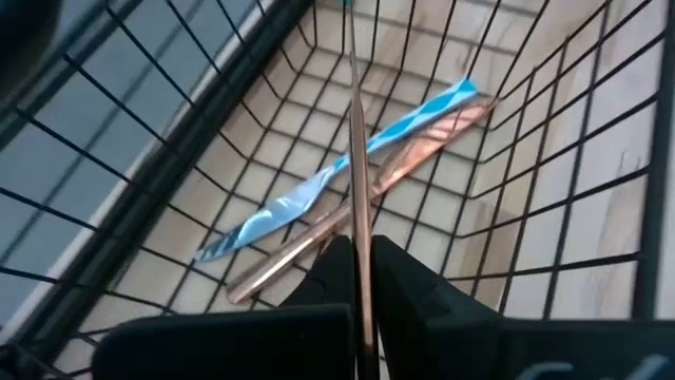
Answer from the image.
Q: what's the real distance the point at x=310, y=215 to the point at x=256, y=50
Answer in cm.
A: 14.4 cm
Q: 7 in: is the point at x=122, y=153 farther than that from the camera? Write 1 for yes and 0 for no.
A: 1
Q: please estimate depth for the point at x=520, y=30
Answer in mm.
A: 282 mm
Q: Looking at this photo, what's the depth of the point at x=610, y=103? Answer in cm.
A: 25.0 cm
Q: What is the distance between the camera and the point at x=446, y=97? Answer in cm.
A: 24.9 cm
